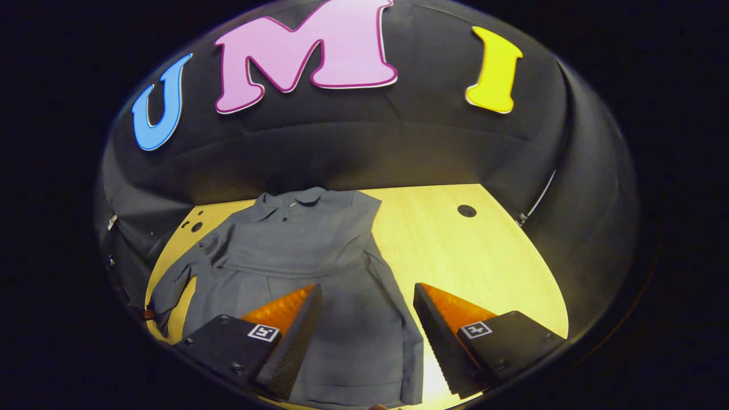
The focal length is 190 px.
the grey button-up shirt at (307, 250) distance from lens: 34.3 cm
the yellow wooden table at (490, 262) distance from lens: 29.5 cm
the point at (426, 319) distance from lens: 9.7 cm
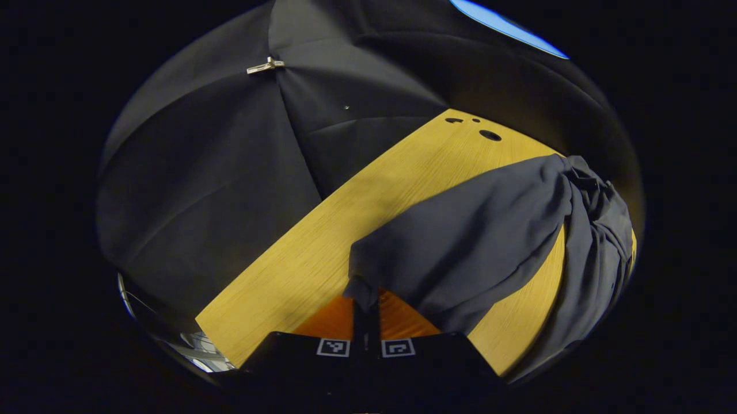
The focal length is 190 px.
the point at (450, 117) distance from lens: 38.6 cm
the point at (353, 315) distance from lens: 9.6 cm
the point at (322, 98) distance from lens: 39.9 cm
